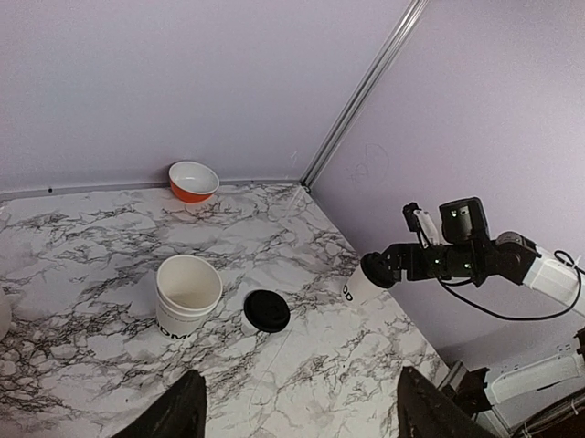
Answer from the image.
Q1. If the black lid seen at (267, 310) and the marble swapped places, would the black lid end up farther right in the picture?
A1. no

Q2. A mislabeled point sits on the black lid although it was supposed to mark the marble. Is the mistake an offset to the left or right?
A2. right

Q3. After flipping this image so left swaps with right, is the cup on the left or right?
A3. right

